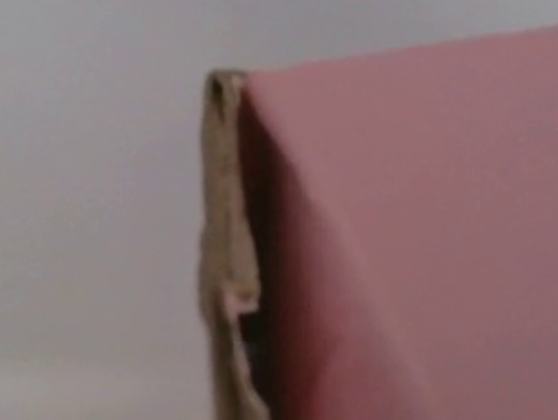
What's the camera's distance to pixel (35, 247)? Reply in plain English.
Maybe 237 mm.

For this image, determine the depth of pixel (55, 22). Reply in plain English.
274 mm or so.

does pixel (51, 66) sit closer to the lens than pixel (538, 26) does
Write 1 for yes and 0 for no.
1

How far does pixel (128, 156) lie from the point of view of this shot? Reply in plain English.
About 264 mm.

How far is pixel (228, 48) from where the picture was taken? Reply in plain English.
It's about 300 mm away.

